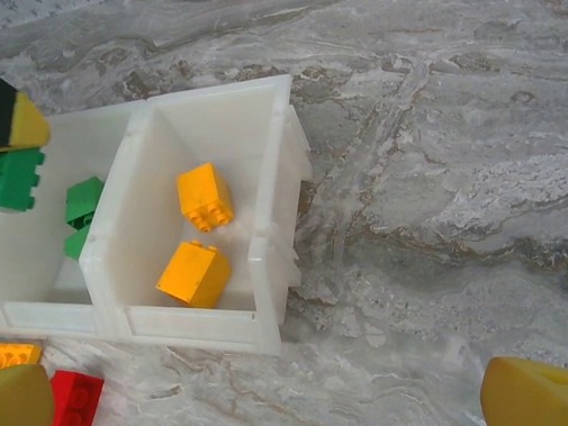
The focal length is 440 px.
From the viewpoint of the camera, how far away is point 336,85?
39.6 centimetres

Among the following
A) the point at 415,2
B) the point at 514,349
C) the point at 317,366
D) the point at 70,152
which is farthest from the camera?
the point at 415,2

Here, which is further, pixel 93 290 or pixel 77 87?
pixel 77 87

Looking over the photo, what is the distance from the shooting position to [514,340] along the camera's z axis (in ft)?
0.83

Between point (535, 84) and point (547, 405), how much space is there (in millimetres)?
318

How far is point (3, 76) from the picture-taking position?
623 mm

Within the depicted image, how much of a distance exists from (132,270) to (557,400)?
0.27 meters

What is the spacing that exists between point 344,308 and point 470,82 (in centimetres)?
20.6

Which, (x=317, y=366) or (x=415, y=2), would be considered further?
(x=415, y=2)

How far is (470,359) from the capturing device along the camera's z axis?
0.833ft

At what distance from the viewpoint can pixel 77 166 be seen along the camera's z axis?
402 millimetres

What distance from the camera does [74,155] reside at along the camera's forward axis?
0.40m

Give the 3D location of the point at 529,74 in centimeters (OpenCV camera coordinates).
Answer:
(18.4, -10.4, 33.8)

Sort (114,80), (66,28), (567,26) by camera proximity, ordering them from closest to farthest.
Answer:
1. (567,26)
2. (114,80)
3. (66,28)

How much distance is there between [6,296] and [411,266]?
30.7 centimetres

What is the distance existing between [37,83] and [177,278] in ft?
1.44

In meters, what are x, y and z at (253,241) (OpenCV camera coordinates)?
(-0.017, 0.016, 0.246)

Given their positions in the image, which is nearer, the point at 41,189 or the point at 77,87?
the point at 41,189

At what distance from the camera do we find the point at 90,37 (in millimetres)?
594

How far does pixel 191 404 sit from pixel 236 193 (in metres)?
0.16

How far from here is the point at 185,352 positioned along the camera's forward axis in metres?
0.31

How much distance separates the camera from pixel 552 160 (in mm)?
298

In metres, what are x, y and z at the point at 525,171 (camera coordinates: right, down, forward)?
(0.162, -0.028, 0.300)
